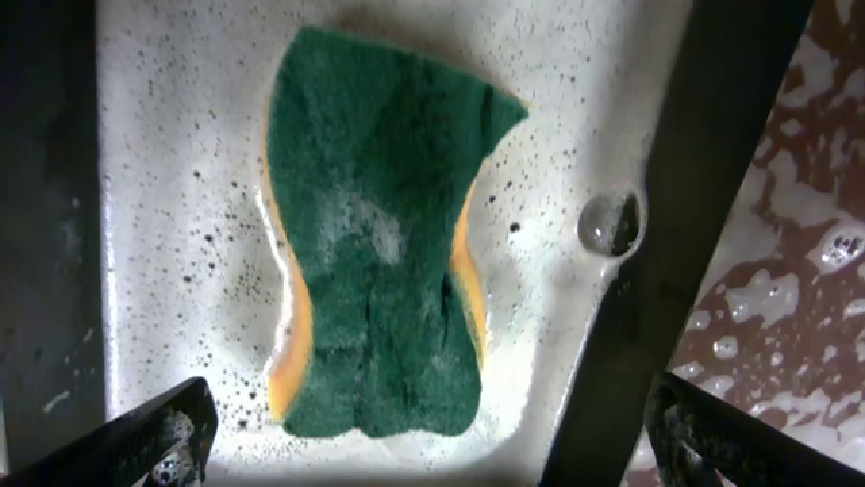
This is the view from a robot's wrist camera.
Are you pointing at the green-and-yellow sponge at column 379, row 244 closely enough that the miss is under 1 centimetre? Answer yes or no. no
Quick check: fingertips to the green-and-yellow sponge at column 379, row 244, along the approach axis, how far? Around 38 millimetres to go.
